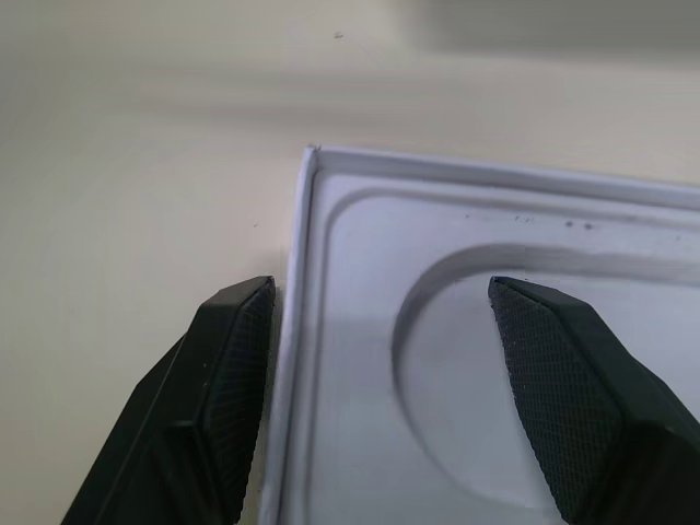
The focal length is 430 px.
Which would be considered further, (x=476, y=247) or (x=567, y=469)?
(x=476, y=247)

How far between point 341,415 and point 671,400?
2.13 inches

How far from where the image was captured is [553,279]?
0.110 metres

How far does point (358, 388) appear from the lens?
88mm

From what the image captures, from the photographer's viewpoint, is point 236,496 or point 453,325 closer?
point 236,496

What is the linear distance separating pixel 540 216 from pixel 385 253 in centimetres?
4.2

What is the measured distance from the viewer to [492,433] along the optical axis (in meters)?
0.092

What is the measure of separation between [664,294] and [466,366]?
59mm

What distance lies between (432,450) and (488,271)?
0.045m

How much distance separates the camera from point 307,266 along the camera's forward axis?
0.318 ft

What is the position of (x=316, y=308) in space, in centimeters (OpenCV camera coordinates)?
(-0.6, 1.0, 9.4)

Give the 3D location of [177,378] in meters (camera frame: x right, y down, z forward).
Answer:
(-0.024, 0.017, 0.063)

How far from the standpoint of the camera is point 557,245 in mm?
106

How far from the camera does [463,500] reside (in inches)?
3.30

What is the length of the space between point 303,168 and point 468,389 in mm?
62

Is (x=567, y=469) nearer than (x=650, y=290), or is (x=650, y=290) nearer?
(x=567, y=469)

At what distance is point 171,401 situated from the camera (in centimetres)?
6.1

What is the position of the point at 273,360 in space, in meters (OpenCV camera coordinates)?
(-0.015, 0.021, 0.093)

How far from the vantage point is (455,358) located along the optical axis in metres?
0.099

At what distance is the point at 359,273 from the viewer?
98 mm

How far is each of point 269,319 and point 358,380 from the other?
2.2 centimetres
